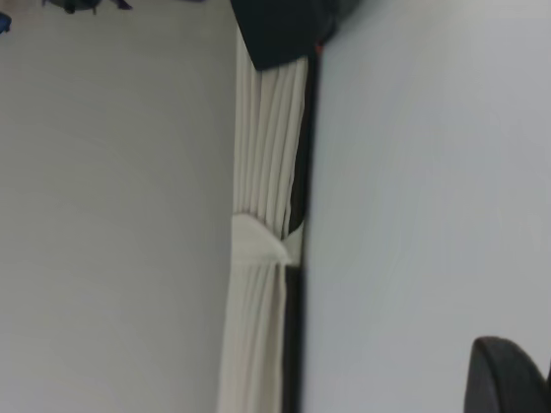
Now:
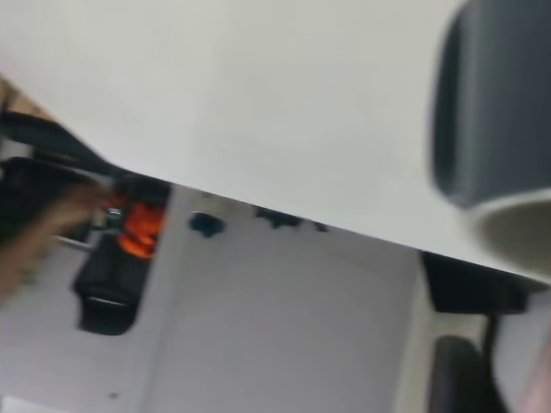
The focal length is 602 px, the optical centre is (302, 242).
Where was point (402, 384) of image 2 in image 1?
[240, 154]
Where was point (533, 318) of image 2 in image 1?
[350, 48]
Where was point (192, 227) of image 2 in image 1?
out of view
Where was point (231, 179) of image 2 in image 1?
out of view
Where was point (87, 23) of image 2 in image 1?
out of view
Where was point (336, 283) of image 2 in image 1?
[154, 69]
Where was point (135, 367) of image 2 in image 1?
out of view
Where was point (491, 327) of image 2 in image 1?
[314, 75]
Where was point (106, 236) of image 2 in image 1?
out of view
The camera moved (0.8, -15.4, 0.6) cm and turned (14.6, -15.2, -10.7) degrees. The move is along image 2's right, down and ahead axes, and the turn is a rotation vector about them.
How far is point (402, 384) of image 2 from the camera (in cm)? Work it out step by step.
Match in image 1: (240, 154)
Lens distortion: small
With the camera's turn undone = (240, 154) rotated by (-14.6, 15.2, 10.7) degrees = (404, 313)
Parallax in y = 313 - 384 = -71 px
Pixels from centre = 313 - 242 = 71 px
Depth = (focal length × move down - pixels from centre × move ahead) / parallax = (602 × (-15.4) - 71 × 0.6) / (-71) = (-9270.8 - 42.6) / (-71) = -9313.4 / (-71) = 131.2 cm
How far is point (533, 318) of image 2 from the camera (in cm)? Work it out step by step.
Match in image 1: (350, 48)
Lens distortion: small
With the camera's turn undone = (350, 48) rotated by (-14.6, 15.2, 10.7) degrees = (534, 228)
Parallax in y = 228 - 318 = -90 px
Pixels from centre = 228 - 242 = -14 px
Depth = (focal length × move down - pixels from centre × move ahead) / parallax = (602 × (-15.4) - (-14) × 0.6) / (-90) = (-9270.8 - (-8.4)) / (-90) = -9262.4 / (-90) = 102.9 cm
